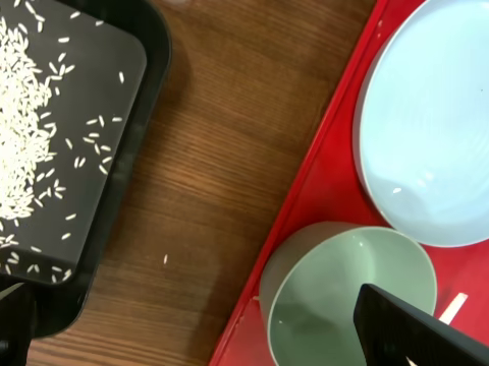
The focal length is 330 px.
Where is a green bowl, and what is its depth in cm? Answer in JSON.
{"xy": [336, 255], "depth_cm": 24.7}
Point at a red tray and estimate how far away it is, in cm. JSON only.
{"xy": [479, 269], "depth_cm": 28.3}
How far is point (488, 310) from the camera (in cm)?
29.6
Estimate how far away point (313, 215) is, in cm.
24.0
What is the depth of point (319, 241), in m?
0.200
